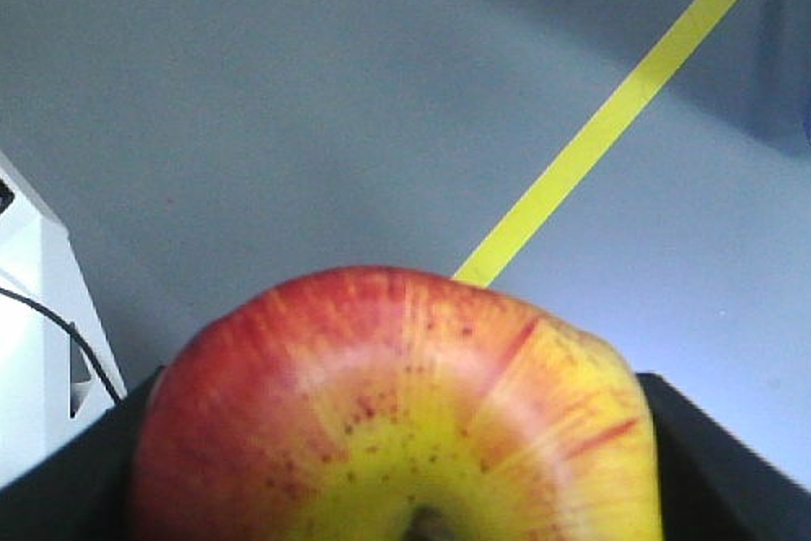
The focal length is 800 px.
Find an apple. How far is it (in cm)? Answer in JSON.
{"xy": [388, 455], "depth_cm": 9.1}
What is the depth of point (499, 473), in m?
0.091
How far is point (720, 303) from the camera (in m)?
1.077
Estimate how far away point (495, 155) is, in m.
1.279
